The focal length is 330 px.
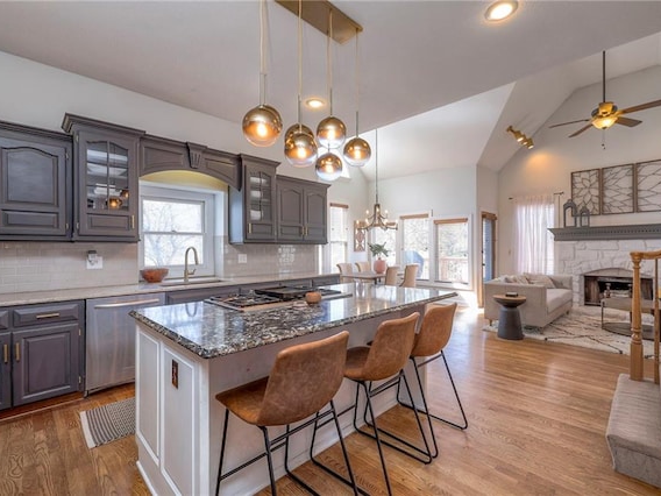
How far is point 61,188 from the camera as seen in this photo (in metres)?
2.93

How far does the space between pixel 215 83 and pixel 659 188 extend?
25.5ft

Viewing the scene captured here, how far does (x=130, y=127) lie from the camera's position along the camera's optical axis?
3.50 meters

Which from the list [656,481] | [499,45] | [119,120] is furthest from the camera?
[119,120]

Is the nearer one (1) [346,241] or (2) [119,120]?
(2) [119,120]

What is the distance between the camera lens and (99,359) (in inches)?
113

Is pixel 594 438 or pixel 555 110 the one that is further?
pixel 555 110

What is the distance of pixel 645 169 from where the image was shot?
20.1ft

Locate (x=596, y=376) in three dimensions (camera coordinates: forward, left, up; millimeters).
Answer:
(3227, -2659, -1284)

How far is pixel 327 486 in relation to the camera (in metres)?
1.82

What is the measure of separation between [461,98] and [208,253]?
11.8ft

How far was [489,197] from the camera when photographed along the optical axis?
7585 millimetres

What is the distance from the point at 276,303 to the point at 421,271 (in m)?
6.41

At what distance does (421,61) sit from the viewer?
286cm

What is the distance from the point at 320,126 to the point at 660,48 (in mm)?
7038

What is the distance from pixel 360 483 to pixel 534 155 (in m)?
7.99

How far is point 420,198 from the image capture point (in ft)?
26.2

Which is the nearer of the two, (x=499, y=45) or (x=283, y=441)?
(x=283, y=441)

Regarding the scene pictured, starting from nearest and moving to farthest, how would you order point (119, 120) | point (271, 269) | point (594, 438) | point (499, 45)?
1. point (594, 438)
2. point (499, 45)
3. point (119, 120)
4. point (271, 269)

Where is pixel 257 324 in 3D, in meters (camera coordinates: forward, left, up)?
(1.64, 0.36, -0.37)

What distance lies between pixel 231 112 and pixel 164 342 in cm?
321

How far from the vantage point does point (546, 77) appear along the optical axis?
585 centimetres

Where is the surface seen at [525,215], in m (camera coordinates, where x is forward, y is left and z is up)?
(7.51, -4.51, 0.74)
